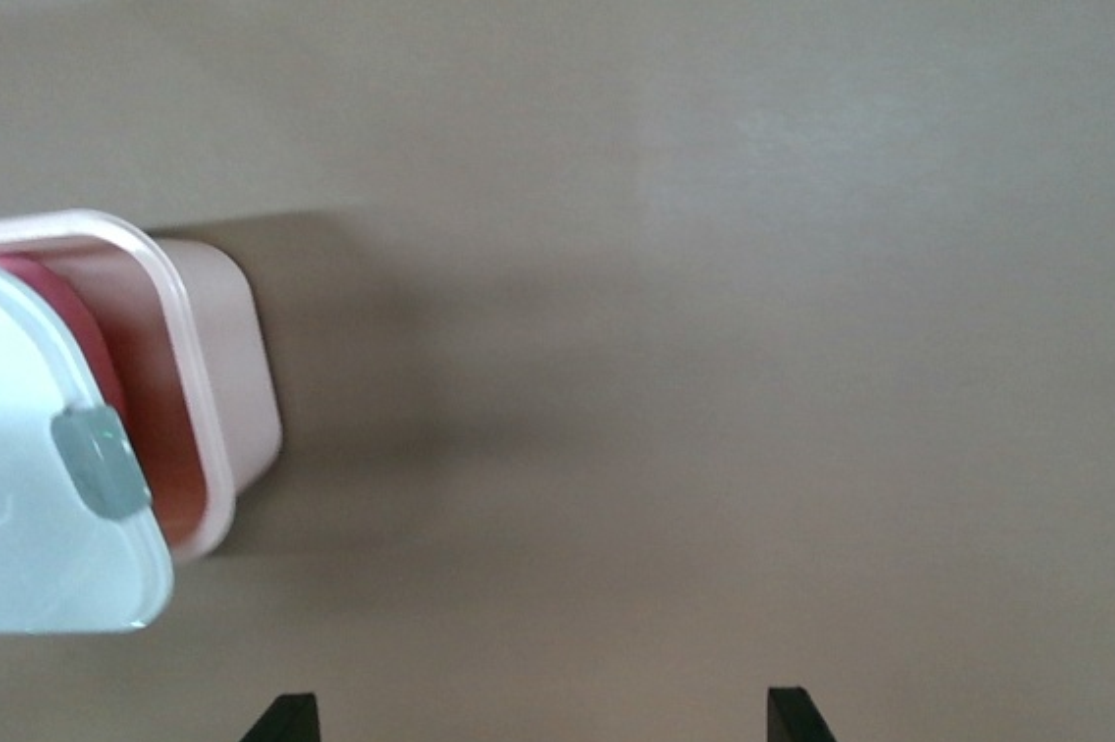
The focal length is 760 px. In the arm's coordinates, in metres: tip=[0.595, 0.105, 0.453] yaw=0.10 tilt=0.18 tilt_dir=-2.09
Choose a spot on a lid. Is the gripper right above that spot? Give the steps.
Lid: pixel (65, 552)
Where the gripper would land: (636, 352)
Error right in the picture ≈ -0.327 m
Error up in the picture ≈ -0.084 m
Picture right, in the arm's axes = (cos(yaw), sin(yaw)) = (cos(0.10), sin(0.10)) = (0.995, 0.100)
Picture up, in the arm's axes = (-sin(yaw), cos(yaw)) = (-0.100, 0.995)
Move = error right × picture right + error up × picture up = -0.327 × (0.995, 0.100) + (-0.084) × (-0.100, 0.995) = (-0.317, -0.116) m
New position = tip + move = (0.595, 0.105) + (-0.317, -0.116) = (0.278, -0.011) m
Distance to move = √((-0.317)² + (-0.116)²) = 0.338 m
Lined up (within 0.02 m)? 0.338 ≥ 0.02, so no
